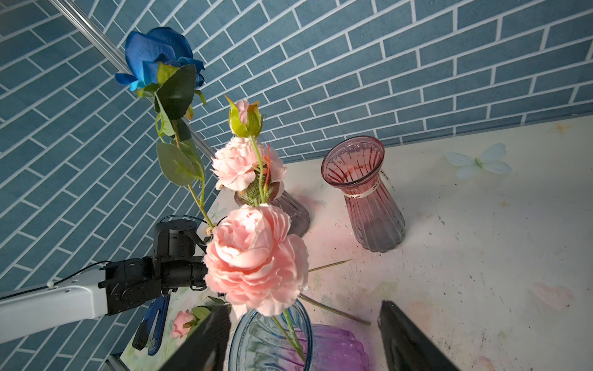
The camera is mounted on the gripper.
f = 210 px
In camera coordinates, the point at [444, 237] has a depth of 0.401 m.
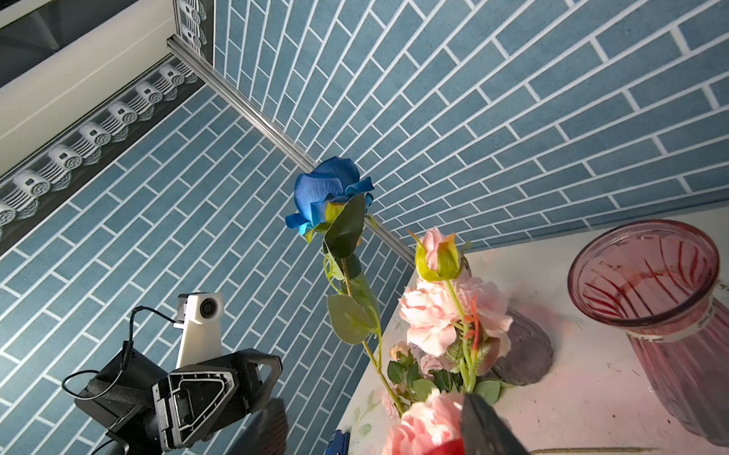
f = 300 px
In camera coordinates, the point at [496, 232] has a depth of 0.762 m.
